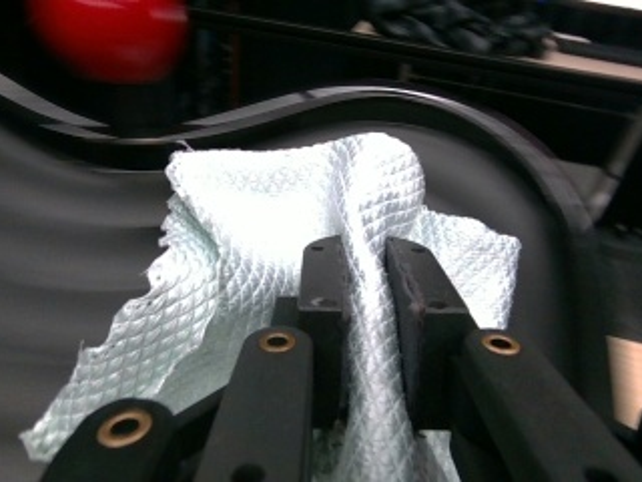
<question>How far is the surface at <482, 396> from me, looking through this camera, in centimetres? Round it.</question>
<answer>About 6 centimetres from the camera.</answer>
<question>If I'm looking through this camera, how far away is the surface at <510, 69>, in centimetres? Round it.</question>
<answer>It's 91 centimetres away.</answer>
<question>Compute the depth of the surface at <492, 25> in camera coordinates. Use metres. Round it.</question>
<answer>Roughly 0.96 metres.</answer>
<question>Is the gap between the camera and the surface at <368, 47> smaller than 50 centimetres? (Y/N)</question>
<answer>N</answer>
